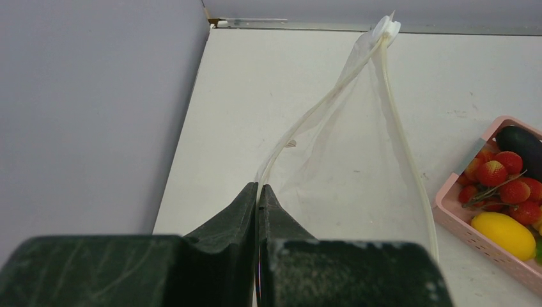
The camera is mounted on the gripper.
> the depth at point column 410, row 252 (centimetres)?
~3.2 centimetres
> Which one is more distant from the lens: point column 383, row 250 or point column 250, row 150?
point column 250, row 150
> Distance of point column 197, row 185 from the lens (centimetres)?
~59.1 centimetres
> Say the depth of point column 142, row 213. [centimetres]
~57.4 centimetres
